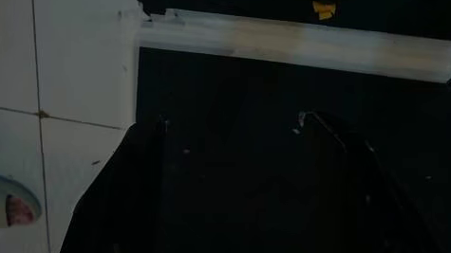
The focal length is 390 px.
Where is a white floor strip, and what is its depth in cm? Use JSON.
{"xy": [366, 52], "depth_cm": 62.2}
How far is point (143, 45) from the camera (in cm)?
67.2
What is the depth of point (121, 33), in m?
0.669
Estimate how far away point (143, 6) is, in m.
0.643
